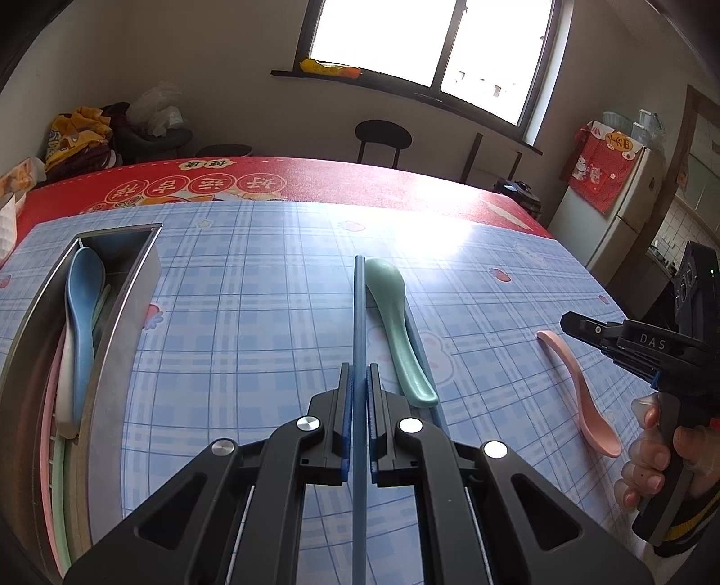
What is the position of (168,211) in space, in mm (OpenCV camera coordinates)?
(-217, -101, 252)

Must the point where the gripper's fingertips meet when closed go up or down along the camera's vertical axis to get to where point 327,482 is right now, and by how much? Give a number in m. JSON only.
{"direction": "down", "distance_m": 0.017}

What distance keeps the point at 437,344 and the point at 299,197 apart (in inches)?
9.68

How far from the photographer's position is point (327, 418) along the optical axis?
0.279 ft

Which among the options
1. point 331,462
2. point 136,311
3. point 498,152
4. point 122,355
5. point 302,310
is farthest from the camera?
point 498,152

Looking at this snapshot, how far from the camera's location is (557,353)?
196mm

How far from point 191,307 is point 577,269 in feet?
1.896

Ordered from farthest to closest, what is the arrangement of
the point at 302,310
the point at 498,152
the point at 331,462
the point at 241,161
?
the point at 498,152 > the point at 241,161 > the point at 302,310 > the point at 331,462

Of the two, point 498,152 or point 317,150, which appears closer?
point 317,150

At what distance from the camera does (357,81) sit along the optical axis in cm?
88.2

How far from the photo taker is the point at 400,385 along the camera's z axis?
16.3 centimetres

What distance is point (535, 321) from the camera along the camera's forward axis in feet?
0.800

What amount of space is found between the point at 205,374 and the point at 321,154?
115.9 centimetres

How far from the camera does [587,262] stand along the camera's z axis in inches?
48.59

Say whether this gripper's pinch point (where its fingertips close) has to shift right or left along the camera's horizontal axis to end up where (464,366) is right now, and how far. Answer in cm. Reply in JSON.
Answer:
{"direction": "right", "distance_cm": 7.6}

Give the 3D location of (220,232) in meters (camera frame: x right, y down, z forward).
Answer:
(-0.133, -0.065, 0.240)

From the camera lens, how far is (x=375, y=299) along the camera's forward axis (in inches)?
7.99

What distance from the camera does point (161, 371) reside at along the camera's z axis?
130 millimetres

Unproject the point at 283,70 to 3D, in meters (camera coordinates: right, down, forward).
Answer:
(-0.290, -0.896, 0.783)

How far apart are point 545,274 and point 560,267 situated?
83 mm

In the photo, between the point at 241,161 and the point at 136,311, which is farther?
the point at 241,161

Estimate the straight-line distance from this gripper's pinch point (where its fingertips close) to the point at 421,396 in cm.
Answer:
4.1

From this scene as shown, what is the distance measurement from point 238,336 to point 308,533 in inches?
4.78

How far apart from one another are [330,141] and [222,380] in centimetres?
116.5

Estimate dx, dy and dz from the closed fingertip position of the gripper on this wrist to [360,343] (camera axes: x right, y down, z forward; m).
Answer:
(0.002, -0.012, 0.009)

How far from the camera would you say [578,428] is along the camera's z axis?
15.4 centimetres

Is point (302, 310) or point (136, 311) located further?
point (302, 310)
